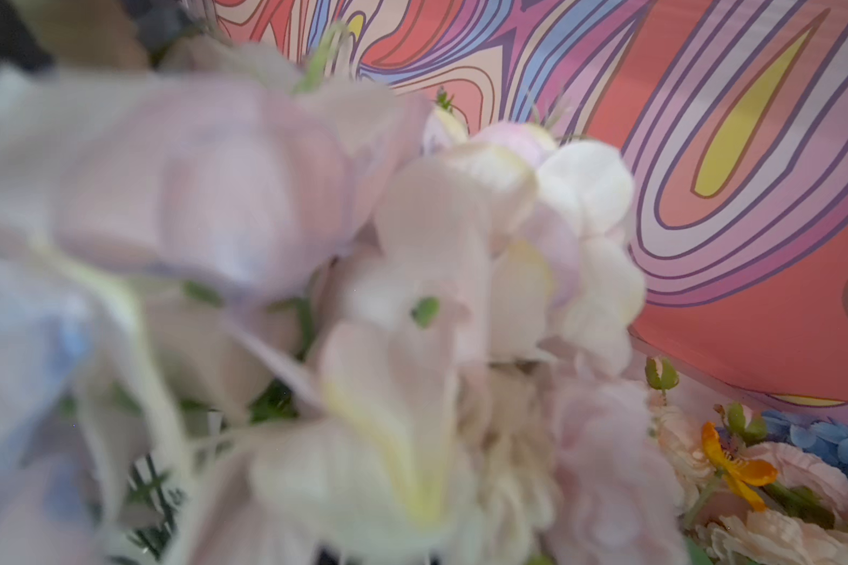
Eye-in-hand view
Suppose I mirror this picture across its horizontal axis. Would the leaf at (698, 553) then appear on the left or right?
right
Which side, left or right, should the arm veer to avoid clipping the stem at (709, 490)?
left
